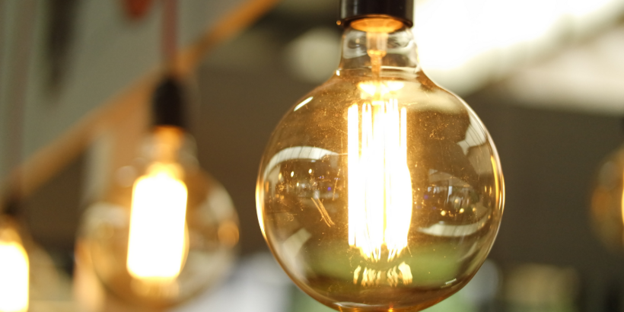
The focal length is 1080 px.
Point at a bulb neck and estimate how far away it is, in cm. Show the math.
Position in the image: (378, 49)
Opposite edges: (342, 47), (416, 51)
Size in the image = √((416 − 342)² + (51 − 47)²) = 74 px
Real size ≈ 3.5 cm
Distance = focal length × real size / size in the image = 1080 × 3.5 / 74 = 51.1 cm
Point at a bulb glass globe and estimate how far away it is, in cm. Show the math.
Position in the image: (160, 225)
Opposite edges: (138, 304), (188, 137)
Size in the image = √((188 − 138)² + (304 − 137)²) = 174 px
Real size ≈ 14.4 cm
Distance = focal length × real size / size in the image = 1080 × 14.4 / 174 = 89.4 cm
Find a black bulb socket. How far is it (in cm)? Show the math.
Position in the image: (169, 104)
Opposite edges: (167, 76), (170, 125)
Size in the image = √((170 − 167)² + (125 − 76)²) = 49 px
Real size ≈ 4.1 cm
Distance = focal length × real size / size in the image = 1080 × 4.1 / 49 = 90.4 cm
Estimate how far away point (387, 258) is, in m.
0.476
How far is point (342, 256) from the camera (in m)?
0.477
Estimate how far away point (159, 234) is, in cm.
89.2
